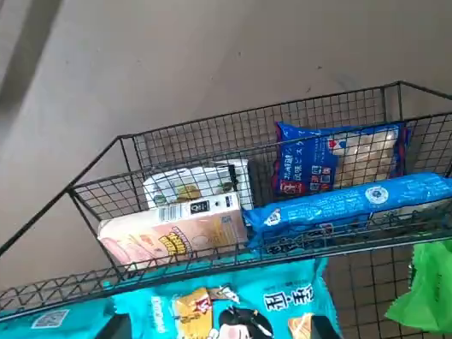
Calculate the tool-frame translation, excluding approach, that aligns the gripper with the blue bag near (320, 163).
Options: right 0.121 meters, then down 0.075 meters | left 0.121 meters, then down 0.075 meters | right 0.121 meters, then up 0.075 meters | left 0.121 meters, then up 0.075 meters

right 0.121 meters, then up 0.075 meters

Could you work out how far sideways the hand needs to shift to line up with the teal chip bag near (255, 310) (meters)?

Right 0.016 meters

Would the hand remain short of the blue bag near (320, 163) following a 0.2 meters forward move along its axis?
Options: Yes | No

Yes

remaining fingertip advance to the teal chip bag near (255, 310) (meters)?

0.011 meters

